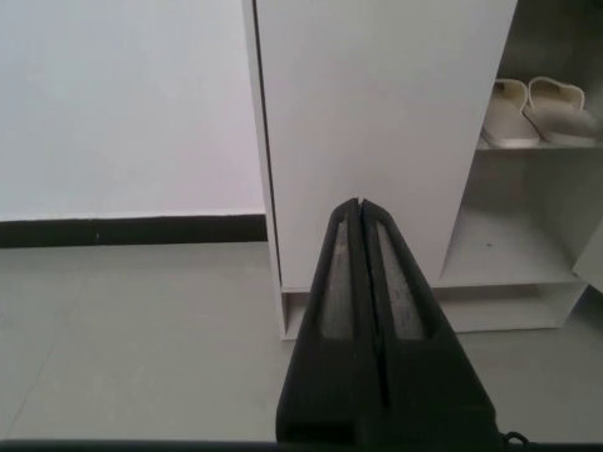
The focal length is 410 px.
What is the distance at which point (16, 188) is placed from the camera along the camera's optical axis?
74.9cm

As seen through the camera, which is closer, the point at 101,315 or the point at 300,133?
the point at 300,133

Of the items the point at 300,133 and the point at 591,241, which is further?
the point at 591,241

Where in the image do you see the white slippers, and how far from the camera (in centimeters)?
(543,112), 52.5 centimeters

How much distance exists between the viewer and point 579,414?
569 millimetres

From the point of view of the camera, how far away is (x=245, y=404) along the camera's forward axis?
1.978 ft

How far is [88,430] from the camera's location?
58.6 cm

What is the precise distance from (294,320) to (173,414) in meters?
0.219

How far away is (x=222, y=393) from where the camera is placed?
0.616m

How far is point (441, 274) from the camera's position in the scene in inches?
23.40

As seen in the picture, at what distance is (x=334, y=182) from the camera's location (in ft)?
1.485

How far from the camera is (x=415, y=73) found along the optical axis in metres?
0.377

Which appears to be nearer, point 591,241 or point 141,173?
point 591,241

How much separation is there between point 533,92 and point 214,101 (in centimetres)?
46.2

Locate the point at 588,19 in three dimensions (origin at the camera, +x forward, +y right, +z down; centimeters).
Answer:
(56.2, 40.9, -29.5)

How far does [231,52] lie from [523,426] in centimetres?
67.5

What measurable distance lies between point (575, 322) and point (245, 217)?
2.022 ft

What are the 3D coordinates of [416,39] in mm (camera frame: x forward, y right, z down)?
(356, 101, -164)
